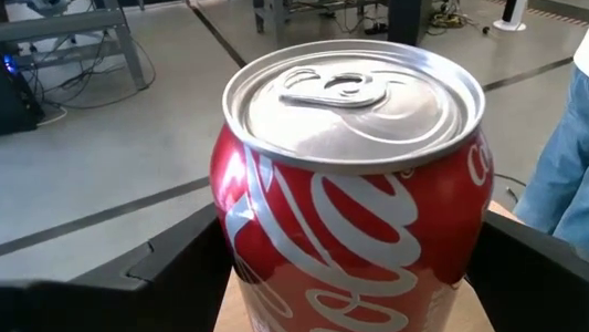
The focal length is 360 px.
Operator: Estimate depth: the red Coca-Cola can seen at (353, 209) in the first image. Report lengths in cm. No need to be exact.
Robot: 7
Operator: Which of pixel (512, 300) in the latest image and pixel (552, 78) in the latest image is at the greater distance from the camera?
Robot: pixel (552, 78) in the latest image
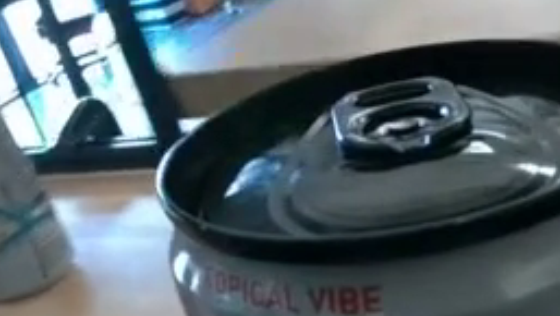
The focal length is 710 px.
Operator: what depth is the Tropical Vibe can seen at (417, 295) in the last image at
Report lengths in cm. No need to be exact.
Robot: 6
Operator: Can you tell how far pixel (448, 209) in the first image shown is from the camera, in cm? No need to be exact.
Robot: 7
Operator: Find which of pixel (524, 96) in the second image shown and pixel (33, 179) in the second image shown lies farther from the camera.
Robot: pixel (33, 179) in the second image shown
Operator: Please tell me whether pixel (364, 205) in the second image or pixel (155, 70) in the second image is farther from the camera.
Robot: pixel (155, 70) in the second image
